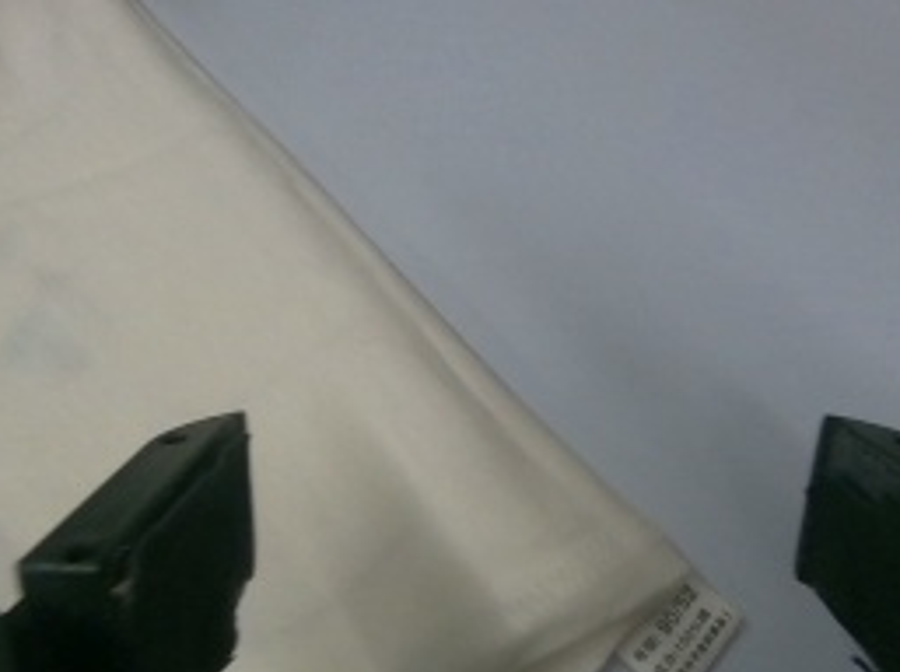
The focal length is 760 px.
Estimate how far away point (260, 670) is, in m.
0.133
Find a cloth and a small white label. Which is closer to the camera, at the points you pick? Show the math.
Cloth: pixel (40, 271), depth: about 18.0 cm
Small white label: pixel (670, 649), depth: about 12.8 cm
Compare the depths: 12.8 < 18.0
Closer to the camera: small white label
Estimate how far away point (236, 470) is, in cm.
9.2
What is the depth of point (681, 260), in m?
0.164
